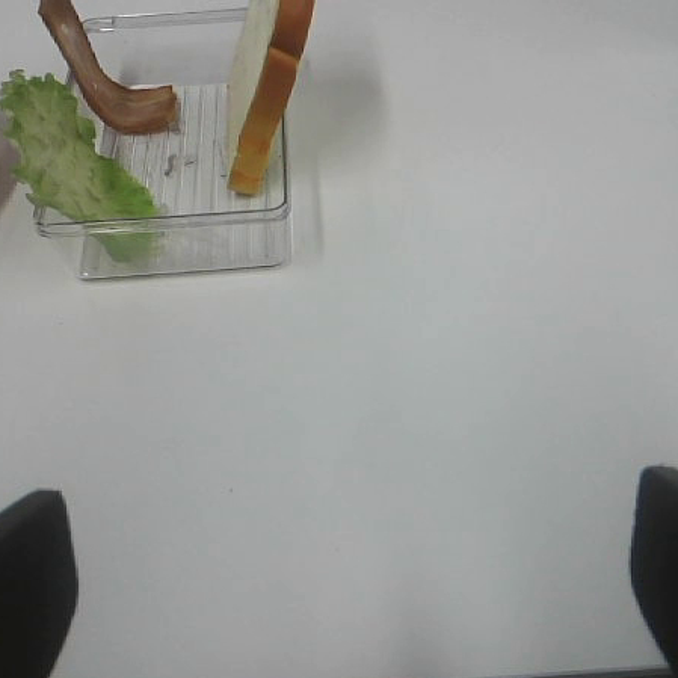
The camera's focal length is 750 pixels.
Would pushing the bacon strip at (127,109) to the left, as seen from the camera, move it toward the bread at (272,41)?

no

If this image were split down the middle into two tiles, which tile would hold the bacon strip at (127,109), right or left?

left

